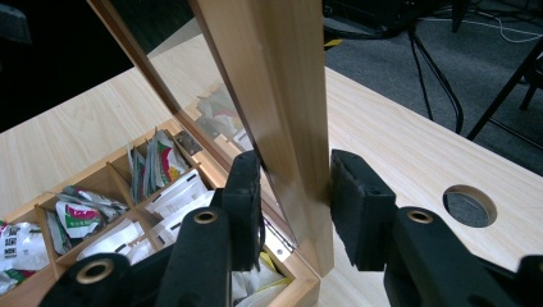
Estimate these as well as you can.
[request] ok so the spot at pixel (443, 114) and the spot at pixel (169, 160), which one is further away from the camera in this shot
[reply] spot at pixel (443, 114)
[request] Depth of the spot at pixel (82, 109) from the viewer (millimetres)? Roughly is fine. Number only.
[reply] 462
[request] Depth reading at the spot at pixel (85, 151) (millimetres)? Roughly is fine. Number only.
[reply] 400
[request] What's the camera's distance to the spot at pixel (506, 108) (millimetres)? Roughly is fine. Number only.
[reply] 1171
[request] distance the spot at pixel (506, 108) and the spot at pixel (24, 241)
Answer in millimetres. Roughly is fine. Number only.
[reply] 1552
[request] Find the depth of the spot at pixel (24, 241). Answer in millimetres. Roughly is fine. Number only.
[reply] 240
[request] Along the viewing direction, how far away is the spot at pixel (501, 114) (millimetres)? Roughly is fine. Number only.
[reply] 1152
